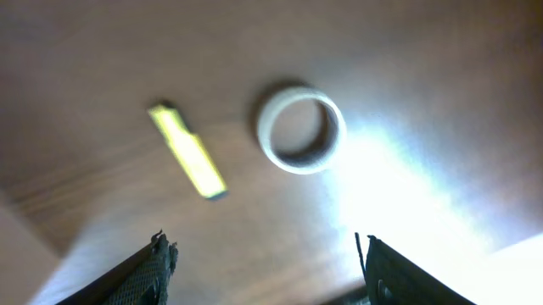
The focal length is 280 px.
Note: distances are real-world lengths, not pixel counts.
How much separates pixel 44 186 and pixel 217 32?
0.831 feet

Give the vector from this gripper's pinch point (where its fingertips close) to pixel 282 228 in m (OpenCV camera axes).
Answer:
(0.018, 0.066, 0.266)

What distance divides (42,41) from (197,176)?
19.4cm

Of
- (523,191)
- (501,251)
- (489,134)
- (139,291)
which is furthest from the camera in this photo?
(501,251)

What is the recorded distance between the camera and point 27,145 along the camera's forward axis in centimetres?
28.4

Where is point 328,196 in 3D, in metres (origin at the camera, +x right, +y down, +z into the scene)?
(0.077, 0.057, 0.355)

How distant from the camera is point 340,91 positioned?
1.024 feet

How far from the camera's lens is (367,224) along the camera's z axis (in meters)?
0.378

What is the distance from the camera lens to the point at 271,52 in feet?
0.945

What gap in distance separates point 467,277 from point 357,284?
18.8cm

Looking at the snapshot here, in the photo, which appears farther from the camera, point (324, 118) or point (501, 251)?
point (501, 251)

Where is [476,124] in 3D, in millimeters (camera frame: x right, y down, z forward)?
(267, -35, 352)

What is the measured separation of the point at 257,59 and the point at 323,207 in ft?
0.665

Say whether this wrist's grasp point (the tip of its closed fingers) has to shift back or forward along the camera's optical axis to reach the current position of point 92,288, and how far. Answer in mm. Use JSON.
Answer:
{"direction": "back", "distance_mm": 33}

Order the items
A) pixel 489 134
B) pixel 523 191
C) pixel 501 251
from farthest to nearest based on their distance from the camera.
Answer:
1. pixel 501 251
2. pixel 523 191
3. pixel 489 134

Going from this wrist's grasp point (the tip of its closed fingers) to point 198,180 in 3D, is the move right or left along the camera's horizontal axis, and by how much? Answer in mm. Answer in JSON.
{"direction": "left", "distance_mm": 79}

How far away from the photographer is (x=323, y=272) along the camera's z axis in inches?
15.60

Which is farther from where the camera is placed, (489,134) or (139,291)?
(489,134)

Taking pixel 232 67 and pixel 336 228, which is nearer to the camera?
pixel 232 67

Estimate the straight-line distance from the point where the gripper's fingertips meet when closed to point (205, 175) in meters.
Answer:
0.224

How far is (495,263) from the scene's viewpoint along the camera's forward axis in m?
0.439

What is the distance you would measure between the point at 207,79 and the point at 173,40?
0.049 meters

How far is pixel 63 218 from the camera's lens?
1.034 ft

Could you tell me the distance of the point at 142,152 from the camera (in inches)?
11.93

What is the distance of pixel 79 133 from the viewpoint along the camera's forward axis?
28.8 cm

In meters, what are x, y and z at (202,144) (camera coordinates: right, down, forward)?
(-0.075, -0.008, 0.310)

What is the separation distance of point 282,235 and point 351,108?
184 millimetres
